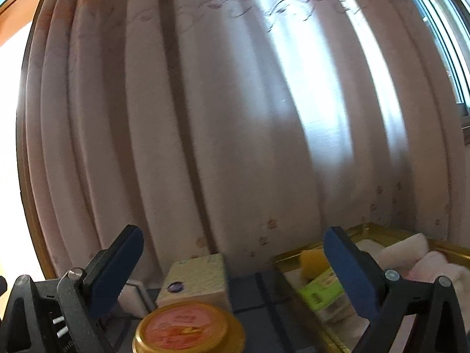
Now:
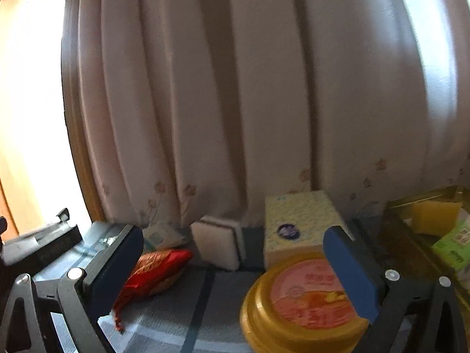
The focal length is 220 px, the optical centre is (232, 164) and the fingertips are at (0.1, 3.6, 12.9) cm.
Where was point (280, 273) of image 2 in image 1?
[158, 314]
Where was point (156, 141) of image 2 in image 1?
[86, 220]
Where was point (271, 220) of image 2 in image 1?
[168, 279]
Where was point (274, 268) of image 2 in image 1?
[155, 311]
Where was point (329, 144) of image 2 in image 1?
[216, 214]
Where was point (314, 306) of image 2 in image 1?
[172, 335]
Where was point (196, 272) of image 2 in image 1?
[119, 320]
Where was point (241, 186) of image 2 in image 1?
[152, 253]
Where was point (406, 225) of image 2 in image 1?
[284, 276]
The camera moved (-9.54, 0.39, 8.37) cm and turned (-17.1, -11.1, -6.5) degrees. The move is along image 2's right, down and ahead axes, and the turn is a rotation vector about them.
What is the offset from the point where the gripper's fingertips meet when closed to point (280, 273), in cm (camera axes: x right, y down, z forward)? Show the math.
Same point in image 1: (158, 314)
Lens distortion: too large to triangulate
Estimated depth ~ 16.5 cm
Right of the camera ~ 4.0 cm
Down from the camera ~ 9.1 cm
Offset = (right, down, depth) - fingertips = (4.0, 9.1, 16.5) - (0.1, 3.6, 12.9) = (3.9, 5.5, 3.6) cm
If I closed now, would that point be between the fingertips? no
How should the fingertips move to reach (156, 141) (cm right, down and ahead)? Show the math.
Same point in image 1: (86, 220)
Lens distortion: too large to triangulate
Estimated depth ~ 30.8 cm
Right of the camera ~ -11.2 cm
Down from the camera ~ -3.4 cm
Offset = (right, down, depth) - fingertips = (-11.2, -3.4, 30.8) - (0.1, 3.6, 12.9) = (-11.3, -7.0, 17.9) cm
If I closed now, would that point be between the fingertips? no
